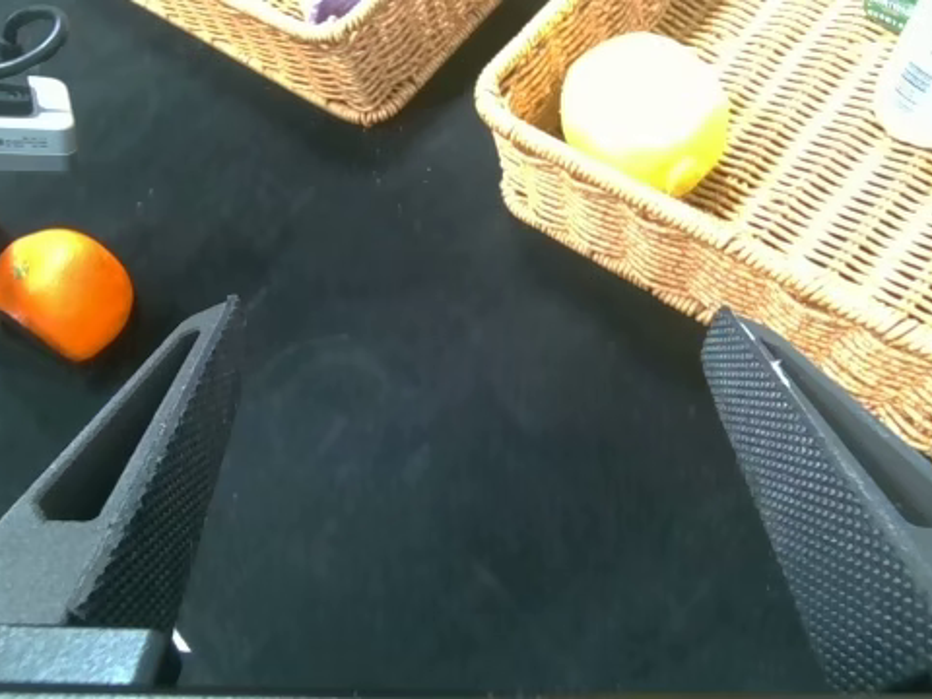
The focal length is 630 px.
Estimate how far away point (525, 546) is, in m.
0.255
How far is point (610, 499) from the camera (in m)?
0.252
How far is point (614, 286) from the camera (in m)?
0.291
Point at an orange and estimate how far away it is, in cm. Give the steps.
Position in the image: (59, 292)
Edge pixels: (32, 333), (97, 241)
Size in the image = sqrt((97 - 32)^2 + (333 - 241)^2) = 113 px
Actual size: about 6.0 cm
Depth = focal length * actual size / size in the image = 630 * 6.0 / 113 = 33.5 cm
